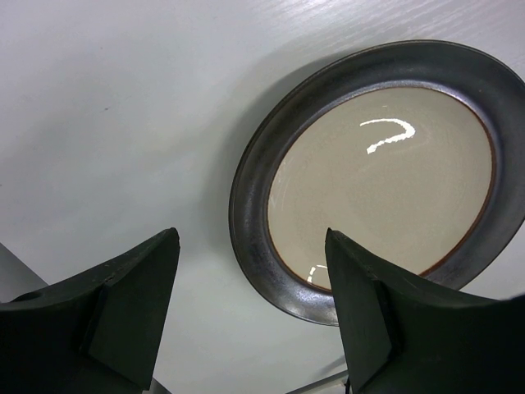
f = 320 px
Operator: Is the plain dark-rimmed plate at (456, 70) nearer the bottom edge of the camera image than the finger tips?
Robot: no
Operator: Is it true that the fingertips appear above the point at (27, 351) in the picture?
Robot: yes
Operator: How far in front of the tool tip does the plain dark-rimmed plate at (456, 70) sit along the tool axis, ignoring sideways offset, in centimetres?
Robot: 9.4
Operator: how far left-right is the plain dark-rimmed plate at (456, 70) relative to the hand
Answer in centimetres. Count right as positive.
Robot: 11.9
